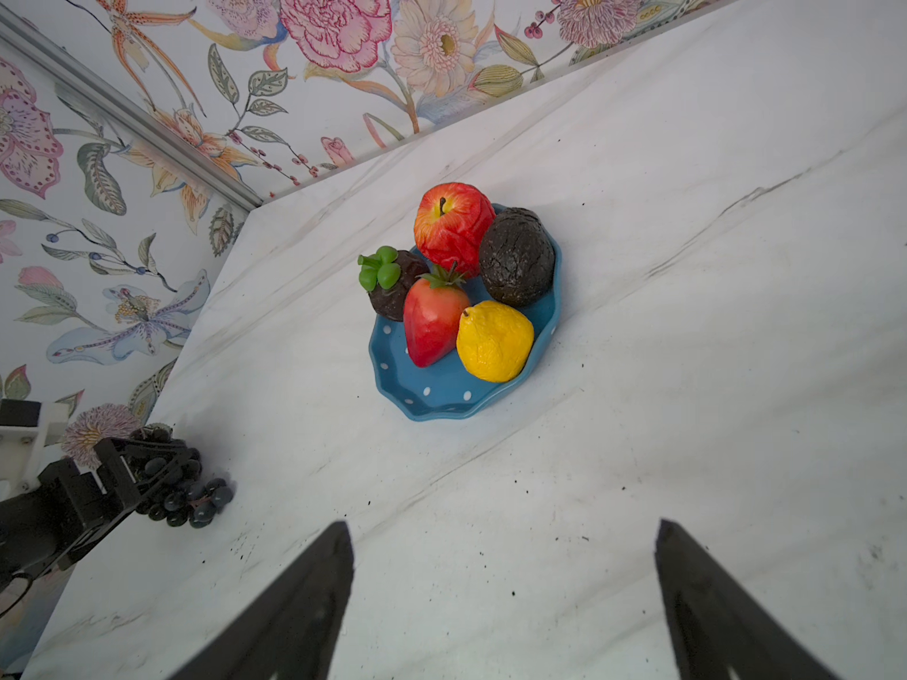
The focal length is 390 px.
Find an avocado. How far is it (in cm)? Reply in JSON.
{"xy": [517, 250], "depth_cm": 27.5}
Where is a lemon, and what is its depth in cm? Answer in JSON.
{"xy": [494, 327], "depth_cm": 26.9}
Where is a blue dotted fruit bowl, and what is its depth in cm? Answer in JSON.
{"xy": [436, 392], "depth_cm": 33.0}
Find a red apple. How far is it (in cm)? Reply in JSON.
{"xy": [455, 214], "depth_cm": 31.1}
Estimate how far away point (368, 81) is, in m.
0.53
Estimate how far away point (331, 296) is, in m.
0.49
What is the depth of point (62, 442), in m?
0.56
